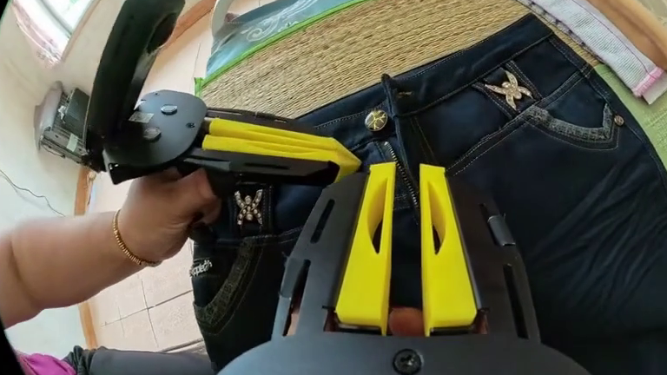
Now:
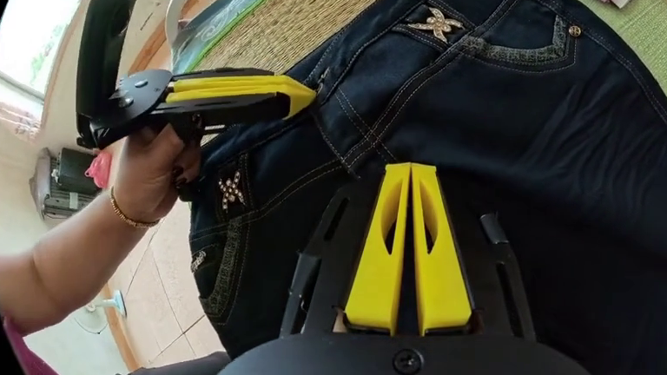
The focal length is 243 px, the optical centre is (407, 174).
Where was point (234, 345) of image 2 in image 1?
[218, 353]
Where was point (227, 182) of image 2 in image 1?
[247, 199]
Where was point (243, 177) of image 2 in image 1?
[265, 200]
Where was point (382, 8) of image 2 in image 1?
[439, 66]
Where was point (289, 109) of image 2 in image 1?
moved
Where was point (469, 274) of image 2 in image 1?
on the gripper
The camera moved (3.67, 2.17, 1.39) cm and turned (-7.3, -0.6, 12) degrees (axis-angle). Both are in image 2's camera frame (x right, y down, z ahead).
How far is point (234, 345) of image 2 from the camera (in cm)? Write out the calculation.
Same point in image 1: (218, 353)
Lens distortion: too large to triangulate
Depth by eye ≈ 19.3 cm
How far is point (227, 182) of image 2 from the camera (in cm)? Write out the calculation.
Same point in image 1: (247, 199)
Lens distortion: too large to triangulate
Depth by eye ≈ 23.6 cm
